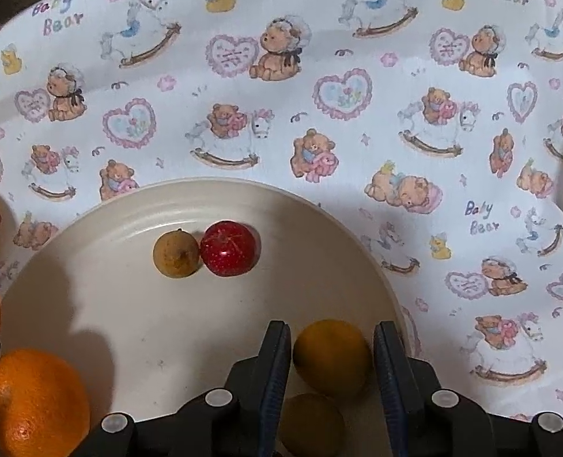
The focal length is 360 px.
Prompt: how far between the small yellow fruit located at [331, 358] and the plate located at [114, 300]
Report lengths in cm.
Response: 11.5 centimetres.

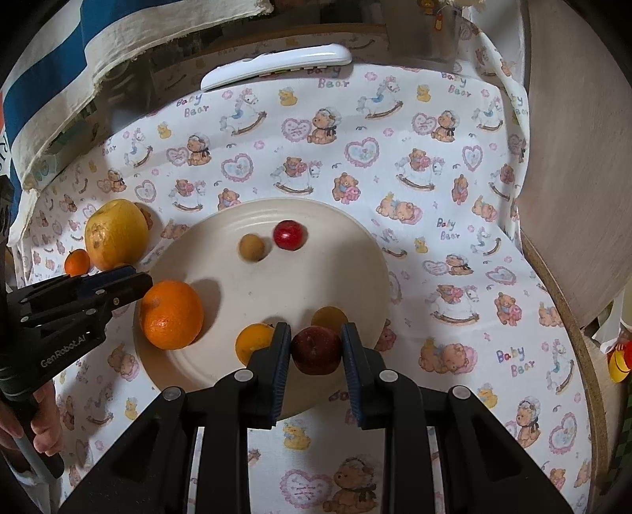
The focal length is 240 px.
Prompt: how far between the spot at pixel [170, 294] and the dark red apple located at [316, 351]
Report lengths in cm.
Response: 10.5 centimetres.

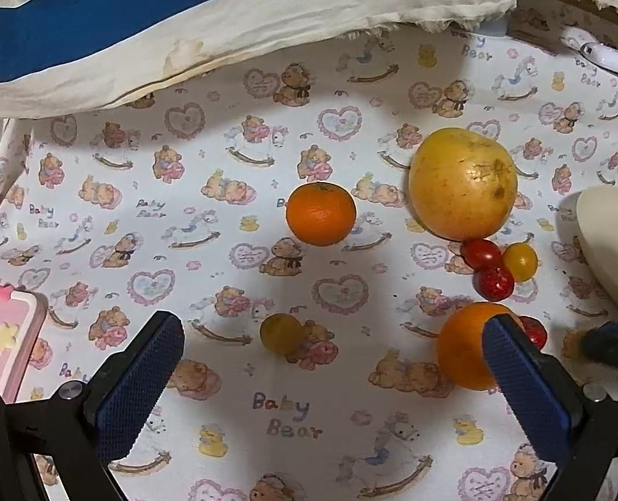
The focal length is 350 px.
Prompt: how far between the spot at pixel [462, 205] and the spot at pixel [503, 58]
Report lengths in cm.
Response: 13.7 centimetres.

